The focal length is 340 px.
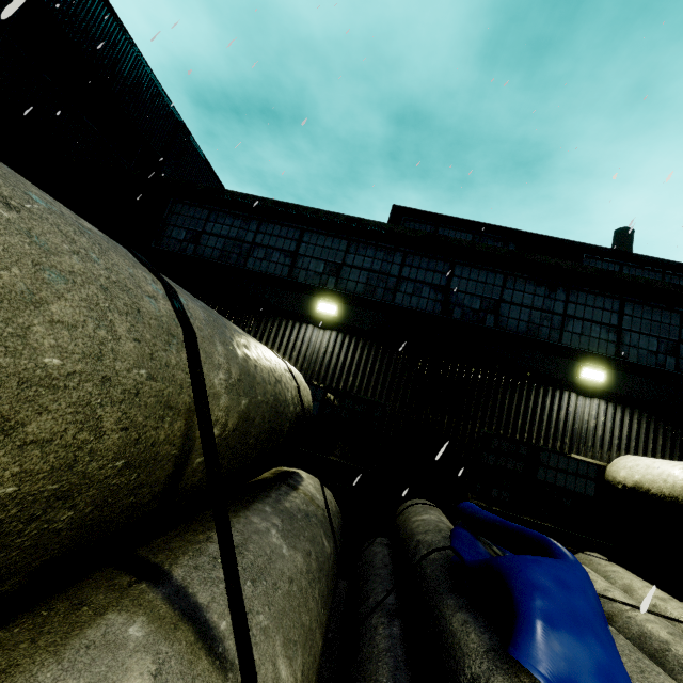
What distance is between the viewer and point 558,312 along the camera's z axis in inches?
312

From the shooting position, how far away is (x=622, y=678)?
7.20 feet

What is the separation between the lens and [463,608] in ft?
9.86

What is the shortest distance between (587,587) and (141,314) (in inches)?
151

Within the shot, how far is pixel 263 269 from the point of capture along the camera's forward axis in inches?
344

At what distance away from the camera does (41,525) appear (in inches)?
45.0

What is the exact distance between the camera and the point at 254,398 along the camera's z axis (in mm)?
2947

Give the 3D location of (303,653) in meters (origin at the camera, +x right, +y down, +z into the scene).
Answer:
(-0.26, 2.15, 2.35)

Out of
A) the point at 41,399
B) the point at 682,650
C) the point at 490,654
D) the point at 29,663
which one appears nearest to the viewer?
the point at 41,399

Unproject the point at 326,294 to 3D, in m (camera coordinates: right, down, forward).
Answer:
(-0.38, -1.15, 8.30)

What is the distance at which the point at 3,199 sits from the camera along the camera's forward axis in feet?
3.58

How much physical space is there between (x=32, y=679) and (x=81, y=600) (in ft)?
1.60

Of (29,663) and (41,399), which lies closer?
(41,399)

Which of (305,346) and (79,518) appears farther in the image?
(305,346)

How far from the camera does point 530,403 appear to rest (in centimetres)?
739

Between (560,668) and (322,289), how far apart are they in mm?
7266

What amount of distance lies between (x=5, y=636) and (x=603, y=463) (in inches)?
353

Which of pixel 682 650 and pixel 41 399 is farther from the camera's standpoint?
pixel 682 650

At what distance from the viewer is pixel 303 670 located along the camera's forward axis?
89.8 inches

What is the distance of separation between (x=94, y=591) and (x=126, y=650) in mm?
442

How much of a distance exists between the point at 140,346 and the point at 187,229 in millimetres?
8810

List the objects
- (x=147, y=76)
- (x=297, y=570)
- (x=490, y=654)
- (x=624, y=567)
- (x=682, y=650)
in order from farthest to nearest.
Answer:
1. (x=147, y=76)
2. (x=624, y=567)
3. (x=682, y=650)
4. (x=297, y=570)
5. (x=490, y=654)

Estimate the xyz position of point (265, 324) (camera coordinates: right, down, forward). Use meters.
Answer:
(-1.84, -0.40, 8.24)
